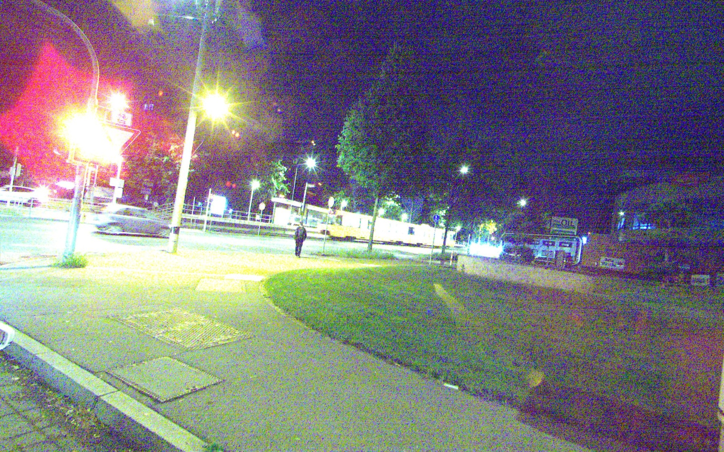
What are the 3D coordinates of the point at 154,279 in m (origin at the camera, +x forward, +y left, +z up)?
(7.76, 4.37, -0.87)

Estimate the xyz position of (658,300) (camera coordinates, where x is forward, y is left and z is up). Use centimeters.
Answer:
(772, -612, -129)

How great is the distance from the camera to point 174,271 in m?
9.31

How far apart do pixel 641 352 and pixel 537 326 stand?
3.99ft

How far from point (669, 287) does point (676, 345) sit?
7490mm

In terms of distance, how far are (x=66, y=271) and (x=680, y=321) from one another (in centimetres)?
1157

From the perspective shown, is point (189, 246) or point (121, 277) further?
point (189, 246)

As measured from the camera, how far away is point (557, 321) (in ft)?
18.1

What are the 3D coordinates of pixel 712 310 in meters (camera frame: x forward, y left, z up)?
(7.29, -6.84, -1.40)

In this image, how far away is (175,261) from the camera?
11.1m

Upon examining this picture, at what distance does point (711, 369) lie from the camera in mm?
4424

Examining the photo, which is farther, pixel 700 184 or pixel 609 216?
pixel 609 216

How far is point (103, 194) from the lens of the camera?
49249mm

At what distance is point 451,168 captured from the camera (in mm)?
36563

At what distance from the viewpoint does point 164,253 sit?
13253 millimetres

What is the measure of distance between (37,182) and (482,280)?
58.4 m

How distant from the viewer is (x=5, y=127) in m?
40.5

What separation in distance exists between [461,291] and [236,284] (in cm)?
477

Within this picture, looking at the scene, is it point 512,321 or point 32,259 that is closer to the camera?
point 512,321

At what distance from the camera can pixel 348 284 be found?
25.7ft

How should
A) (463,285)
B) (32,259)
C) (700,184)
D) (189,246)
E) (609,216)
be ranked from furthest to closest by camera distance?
(609,216) > (700,184) > (189,246) > (32,259) > (463,285)

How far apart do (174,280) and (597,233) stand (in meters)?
62.9

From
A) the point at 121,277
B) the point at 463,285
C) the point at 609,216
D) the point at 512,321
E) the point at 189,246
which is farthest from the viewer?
the point at 609,216
